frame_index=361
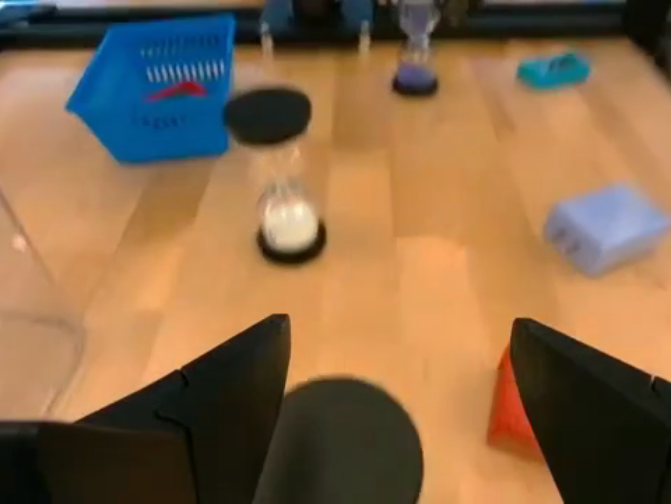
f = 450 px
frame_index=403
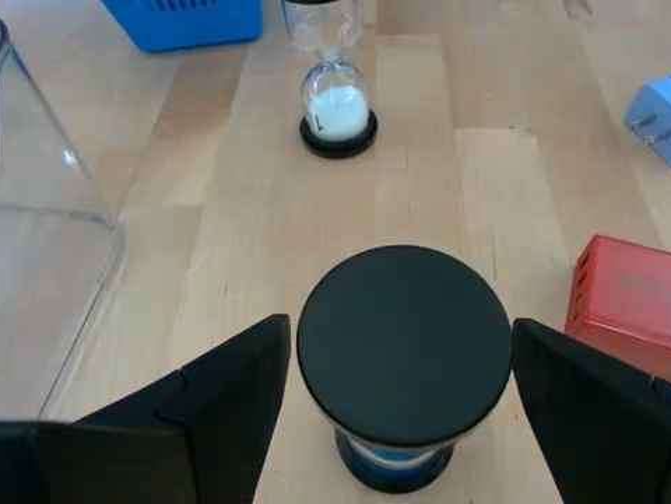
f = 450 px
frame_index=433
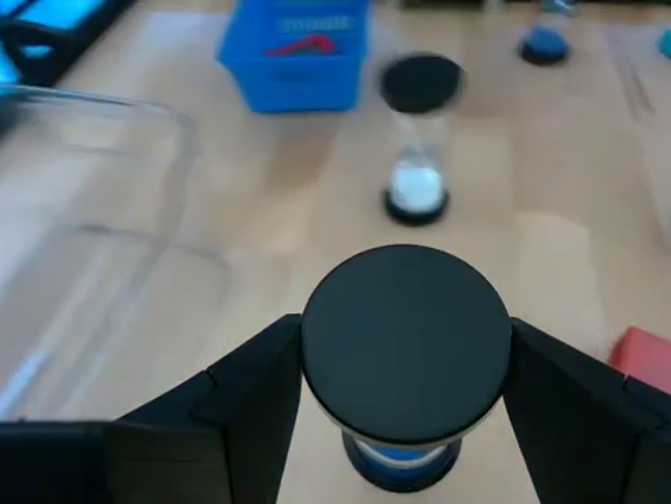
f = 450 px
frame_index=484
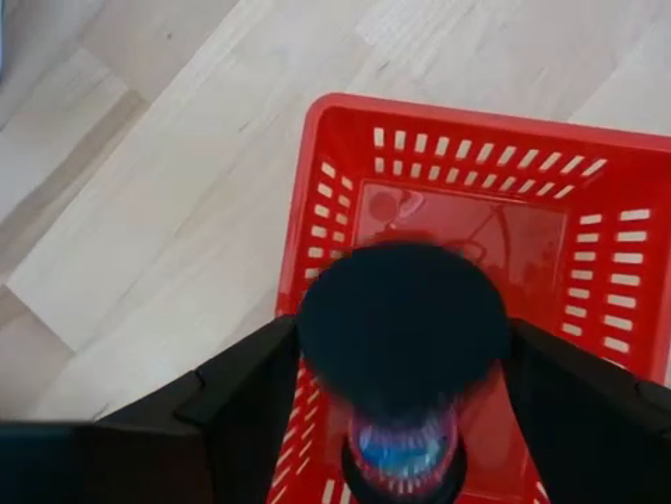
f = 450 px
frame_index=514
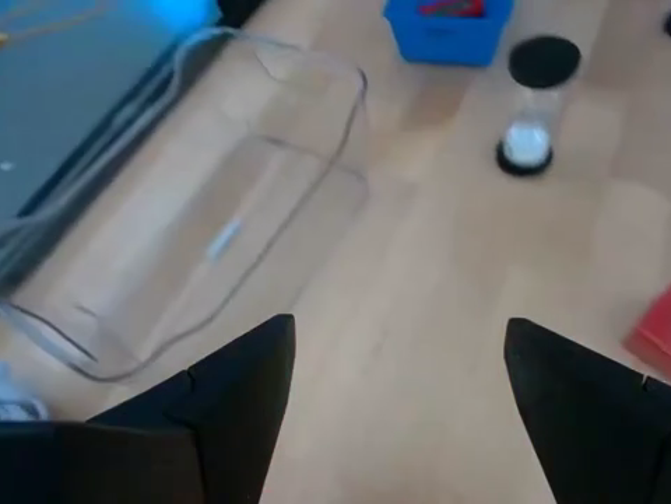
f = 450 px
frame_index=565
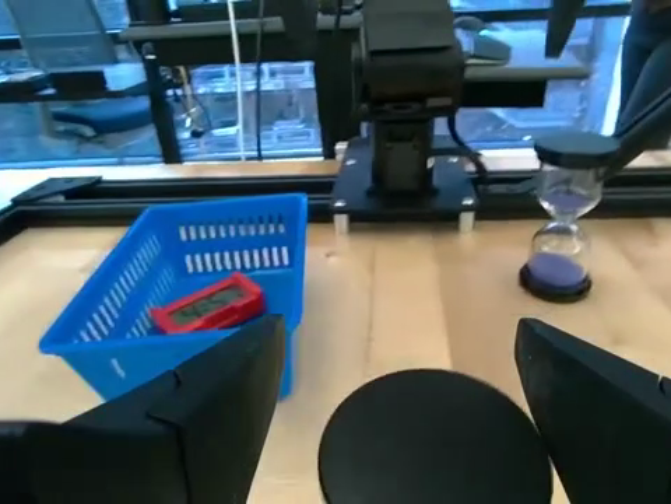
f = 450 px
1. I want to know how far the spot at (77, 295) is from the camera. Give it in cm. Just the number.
22.9
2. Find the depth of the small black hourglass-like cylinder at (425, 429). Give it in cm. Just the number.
9.5
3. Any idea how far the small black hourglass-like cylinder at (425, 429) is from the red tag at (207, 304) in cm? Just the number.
21.7
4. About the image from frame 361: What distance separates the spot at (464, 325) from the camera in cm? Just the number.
25.4
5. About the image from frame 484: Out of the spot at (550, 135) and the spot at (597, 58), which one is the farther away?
spot at (597, 58)
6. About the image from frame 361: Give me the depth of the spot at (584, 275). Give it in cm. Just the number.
27.3
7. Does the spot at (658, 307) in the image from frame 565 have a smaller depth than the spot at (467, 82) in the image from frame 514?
Yes
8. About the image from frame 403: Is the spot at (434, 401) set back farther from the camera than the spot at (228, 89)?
No
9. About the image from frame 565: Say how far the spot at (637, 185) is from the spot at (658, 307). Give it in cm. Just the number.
18.5
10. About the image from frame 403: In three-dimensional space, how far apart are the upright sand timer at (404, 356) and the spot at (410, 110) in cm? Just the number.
21.4
